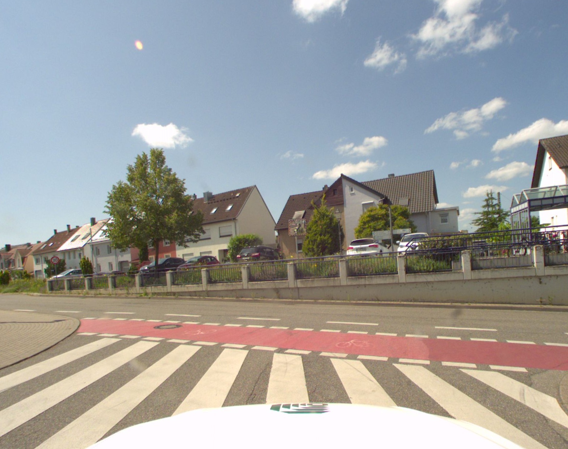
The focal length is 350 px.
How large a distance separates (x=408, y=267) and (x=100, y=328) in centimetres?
1195

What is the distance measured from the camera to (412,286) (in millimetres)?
14820

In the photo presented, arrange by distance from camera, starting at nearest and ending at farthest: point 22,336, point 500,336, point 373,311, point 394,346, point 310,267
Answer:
1. point 394,346
2. point 500,336
3. point 22,336
4. point 373,311
5. point 310,267

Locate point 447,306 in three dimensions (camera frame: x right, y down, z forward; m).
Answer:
(6.62, 3.26, 13.79)

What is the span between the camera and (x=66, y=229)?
7711cm

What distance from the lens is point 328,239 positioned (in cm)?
3197

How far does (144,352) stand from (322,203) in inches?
1140

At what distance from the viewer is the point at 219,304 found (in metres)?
15.4

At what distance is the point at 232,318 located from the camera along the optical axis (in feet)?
35.7

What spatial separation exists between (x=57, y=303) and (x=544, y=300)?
22429 millimetres

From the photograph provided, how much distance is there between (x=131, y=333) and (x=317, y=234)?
2502cm

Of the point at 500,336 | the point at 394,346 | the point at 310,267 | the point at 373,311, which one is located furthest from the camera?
the point at 310,267

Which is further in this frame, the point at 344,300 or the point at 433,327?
the point at 344,300

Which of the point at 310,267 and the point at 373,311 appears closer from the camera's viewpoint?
the point at 373,311

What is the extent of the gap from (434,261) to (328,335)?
337 inches

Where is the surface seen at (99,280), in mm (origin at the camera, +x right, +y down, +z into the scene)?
(-13494, 4061, 25998)

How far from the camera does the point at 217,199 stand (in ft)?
168

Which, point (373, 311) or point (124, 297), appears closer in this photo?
point (373, 311)

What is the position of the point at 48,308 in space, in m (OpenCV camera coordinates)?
(-10.83, 3.83, 16.28)

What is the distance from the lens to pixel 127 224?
22.5m

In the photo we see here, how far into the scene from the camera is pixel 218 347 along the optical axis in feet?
22.2

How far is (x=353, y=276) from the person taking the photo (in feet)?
51.5

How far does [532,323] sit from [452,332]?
10.7 feet
